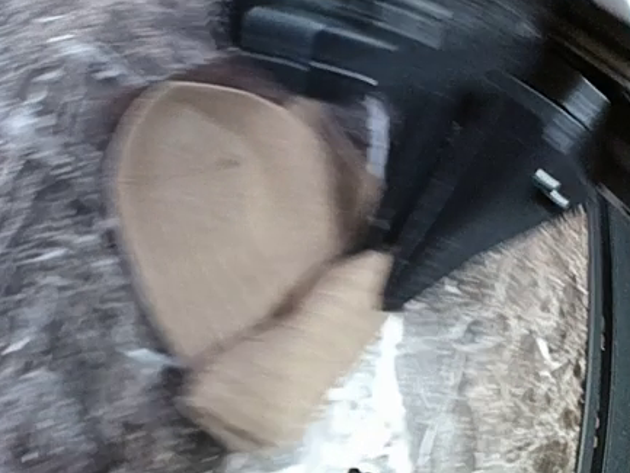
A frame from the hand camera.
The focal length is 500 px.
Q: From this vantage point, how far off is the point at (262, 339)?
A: ~5.5 inches
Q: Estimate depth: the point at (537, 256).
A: ~7.9 inches
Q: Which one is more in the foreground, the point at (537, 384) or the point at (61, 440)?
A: The point at (61, 440)
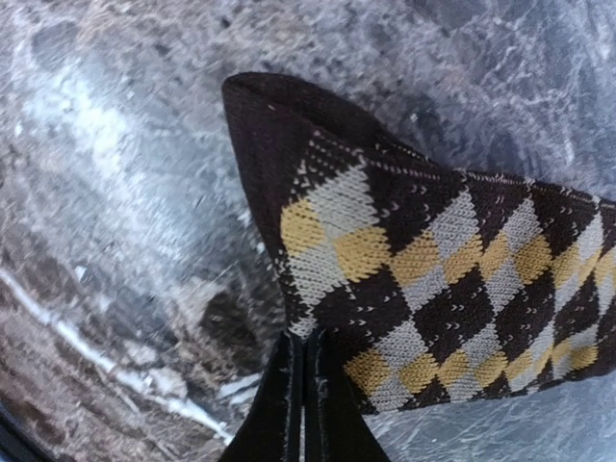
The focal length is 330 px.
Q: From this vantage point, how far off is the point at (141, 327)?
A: ~3.5 inches
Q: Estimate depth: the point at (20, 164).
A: ~2.8 inches
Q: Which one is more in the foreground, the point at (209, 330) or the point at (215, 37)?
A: The point at (215, 37)
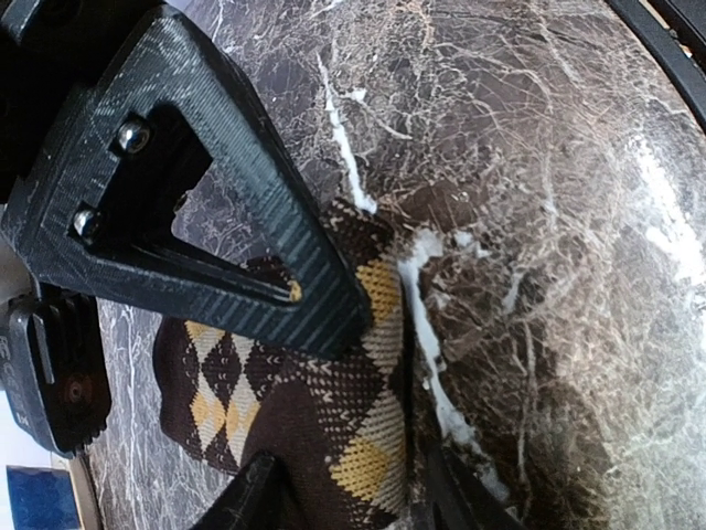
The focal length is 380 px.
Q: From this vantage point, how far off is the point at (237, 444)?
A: ~5.1 inches
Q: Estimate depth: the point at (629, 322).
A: ~2.9 inches
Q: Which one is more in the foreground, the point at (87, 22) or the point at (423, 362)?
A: The point at (87, 22)
